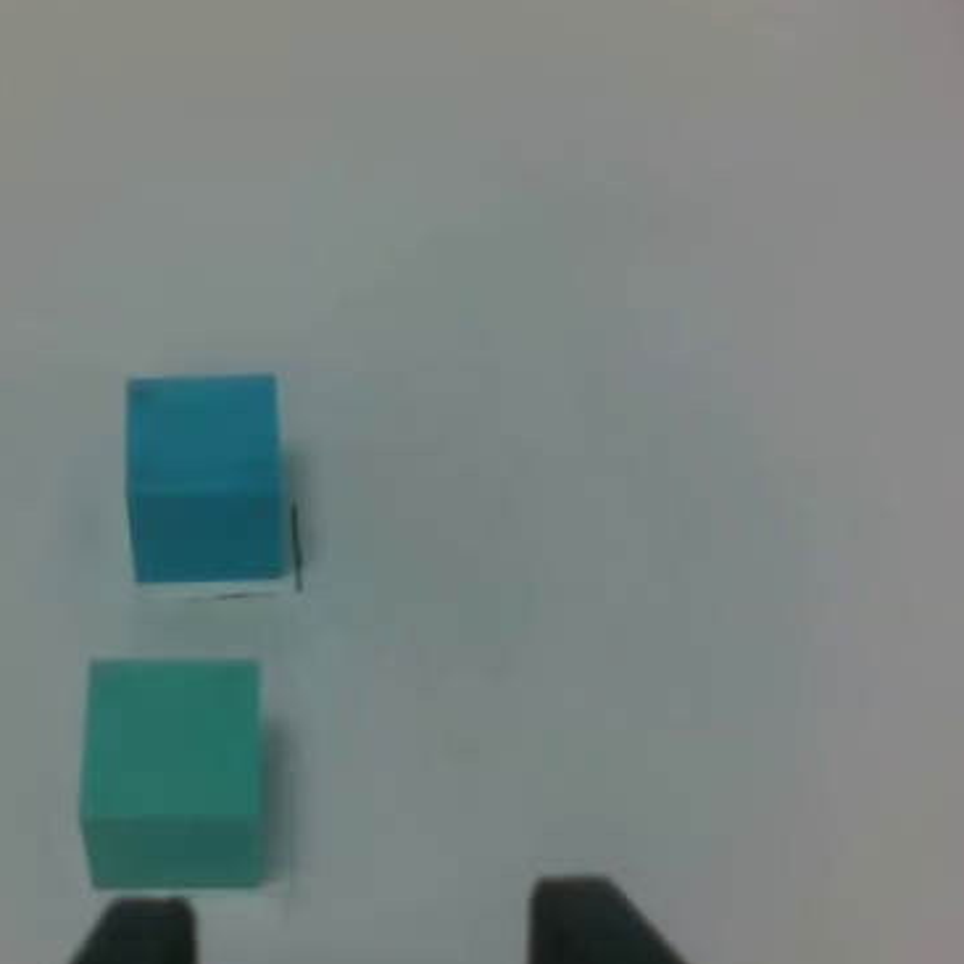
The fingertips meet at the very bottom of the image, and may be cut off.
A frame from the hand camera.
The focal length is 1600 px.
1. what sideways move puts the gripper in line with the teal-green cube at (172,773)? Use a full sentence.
Laterally, the teal-green cube at (172,773) lies away from the gripper tips by 2.4 centimetres left.
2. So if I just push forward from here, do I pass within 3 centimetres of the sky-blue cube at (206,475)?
nope
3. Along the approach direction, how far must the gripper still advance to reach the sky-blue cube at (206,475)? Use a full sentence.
Along the tool axis, the sky-blue cube at (206,475) sits beyond the tool tip by 28.8 centimetres.
